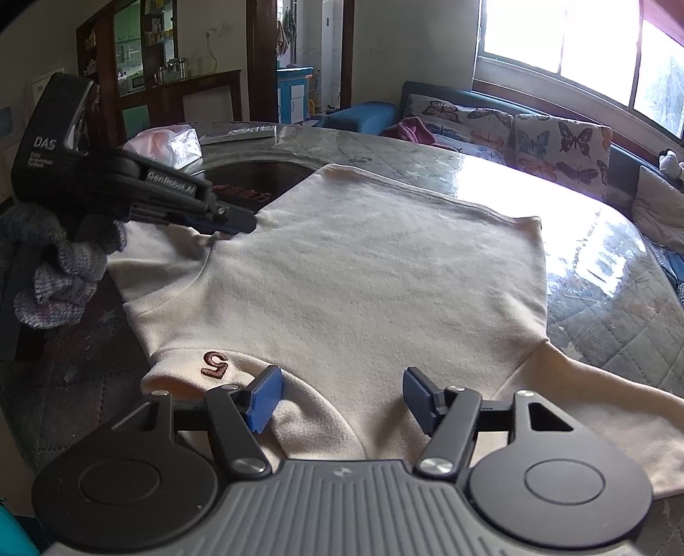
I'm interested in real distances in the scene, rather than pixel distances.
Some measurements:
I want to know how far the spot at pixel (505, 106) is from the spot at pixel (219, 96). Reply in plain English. The direct distance between the spot at pixel (505, 106) and the spot at pixel (219, 96) works out to 2.14 metres.
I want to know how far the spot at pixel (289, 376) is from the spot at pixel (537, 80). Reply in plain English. The direct distance between the spot at pixel (289, 376) and the spot at pixel (537, 80) works out to 2.69 metres.
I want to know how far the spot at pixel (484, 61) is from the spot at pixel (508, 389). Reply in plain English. The direct distance between the spot at pixel (484, 61) and the spot at pixel (508, 389) works out to 2.62 metres.
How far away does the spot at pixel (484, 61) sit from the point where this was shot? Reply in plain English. The spot at pixel (484, 61) sits 1.74 metres from the camera.
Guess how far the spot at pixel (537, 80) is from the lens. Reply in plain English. Relative to the camera, the spot at pixel (537, 80) sits at a depth of 1.64 metres.
